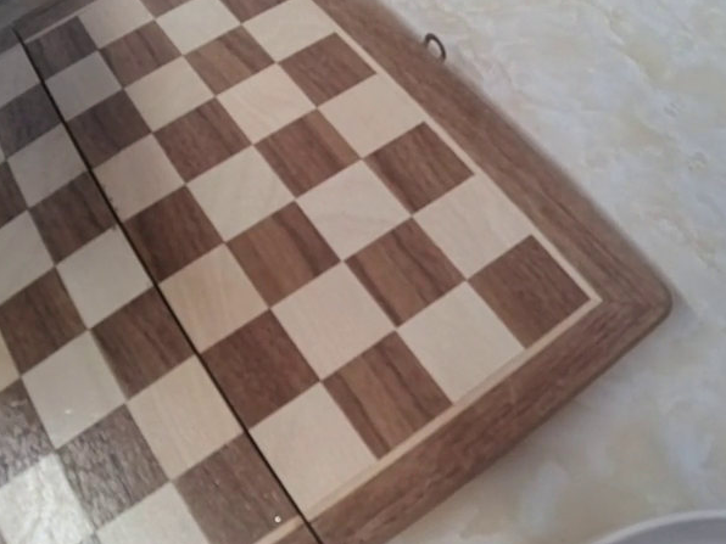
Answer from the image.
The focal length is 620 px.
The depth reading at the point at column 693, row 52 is 28.2 cm.
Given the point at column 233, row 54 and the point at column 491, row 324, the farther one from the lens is the point at column 233, row 54.
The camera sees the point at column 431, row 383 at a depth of 19.4 cm.
